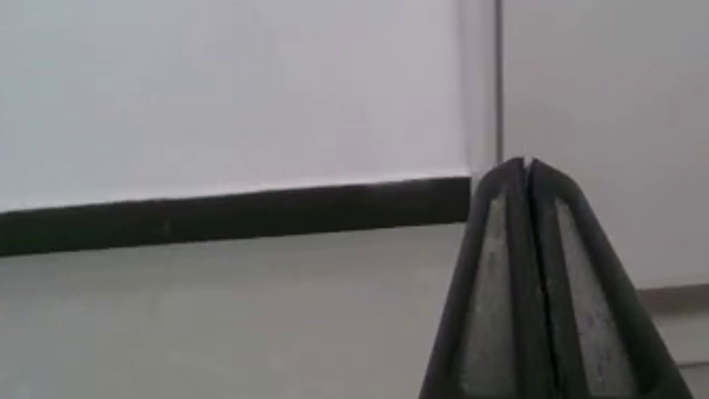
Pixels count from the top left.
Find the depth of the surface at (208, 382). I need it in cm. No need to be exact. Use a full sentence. Seen from the camera, the surface at (208, 382) lies at a depth of 67 centimetres.
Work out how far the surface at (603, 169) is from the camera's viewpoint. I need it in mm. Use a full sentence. The surface at (603, 169) has a depth from the camera of 458 millimetres.
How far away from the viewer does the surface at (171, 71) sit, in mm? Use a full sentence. Along the camera's viewing axis, the surface at (171, 71) is 677 millimetres out.
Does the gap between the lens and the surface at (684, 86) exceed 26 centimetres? yes
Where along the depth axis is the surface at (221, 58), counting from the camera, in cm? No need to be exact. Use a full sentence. The z-distance from the camera to the surface at (221, 58) is 66 centimetres.
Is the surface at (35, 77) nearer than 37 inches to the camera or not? yes
